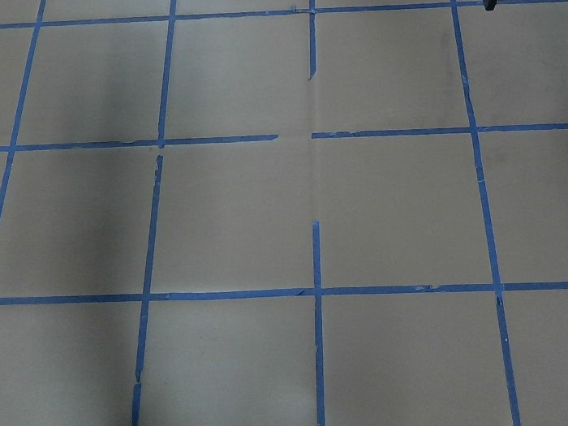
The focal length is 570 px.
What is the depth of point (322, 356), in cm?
74.7
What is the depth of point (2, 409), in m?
0.746
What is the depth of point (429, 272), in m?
0.792
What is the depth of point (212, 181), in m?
0.866
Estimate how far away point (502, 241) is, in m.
0.800
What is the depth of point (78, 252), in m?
0.828
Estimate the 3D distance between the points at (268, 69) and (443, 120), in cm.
29.5
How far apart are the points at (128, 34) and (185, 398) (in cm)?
59.8
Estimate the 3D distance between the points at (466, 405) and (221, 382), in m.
0.314
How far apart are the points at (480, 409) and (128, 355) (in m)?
0.464
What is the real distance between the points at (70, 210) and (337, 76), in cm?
46.6
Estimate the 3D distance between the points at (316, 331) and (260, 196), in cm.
20.9
